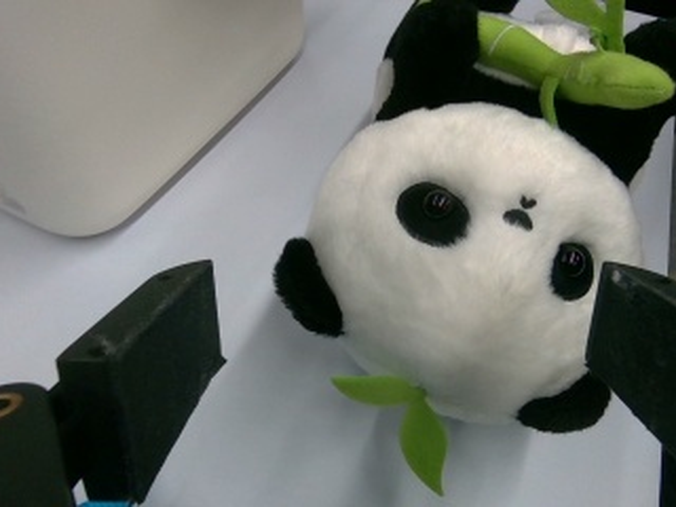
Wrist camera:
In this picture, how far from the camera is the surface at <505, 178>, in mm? The depth is 146 mm.
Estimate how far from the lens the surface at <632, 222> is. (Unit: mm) I'd say 156 mm.
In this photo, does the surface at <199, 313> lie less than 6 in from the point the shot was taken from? yep
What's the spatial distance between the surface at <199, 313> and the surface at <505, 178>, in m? Around 0.10 m, point to point.
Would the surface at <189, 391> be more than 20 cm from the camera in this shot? nope
